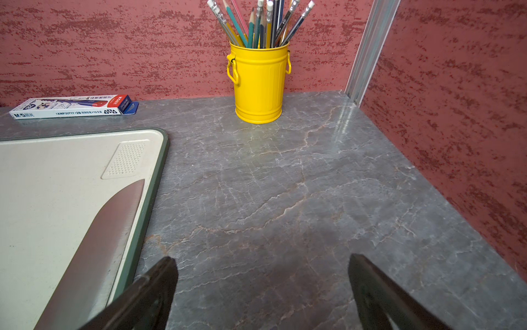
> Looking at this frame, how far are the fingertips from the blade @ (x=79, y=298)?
0.179 meters.
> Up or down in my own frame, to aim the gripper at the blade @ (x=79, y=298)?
Down.
